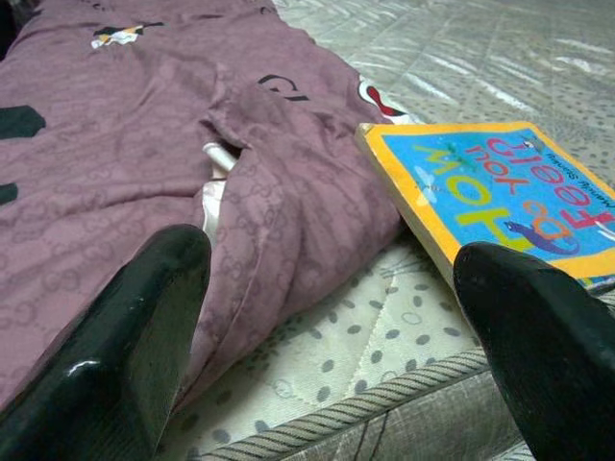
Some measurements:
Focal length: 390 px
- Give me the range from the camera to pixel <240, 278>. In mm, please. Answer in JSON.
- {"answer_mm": 161}
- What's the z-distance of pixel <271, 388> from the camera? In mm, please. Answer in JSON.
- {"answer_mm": 187}
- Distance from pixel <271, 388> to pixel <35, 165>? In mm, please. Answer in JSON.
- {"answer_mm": 260}
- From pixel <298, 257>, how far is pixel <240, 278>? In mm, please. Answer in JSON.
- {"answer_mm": 35}
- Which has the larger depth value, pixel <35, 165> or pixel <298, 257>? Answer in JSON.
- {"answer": "pixel <35, 165>"}
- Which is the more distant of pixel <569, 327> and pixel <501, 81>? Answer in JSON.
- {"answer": "pixel <501, 81>"}
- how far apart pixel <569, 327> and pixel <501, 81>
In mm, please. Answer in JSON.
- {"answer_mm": 561}
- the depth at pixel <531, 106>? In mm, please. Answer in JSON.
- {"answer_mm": 466}
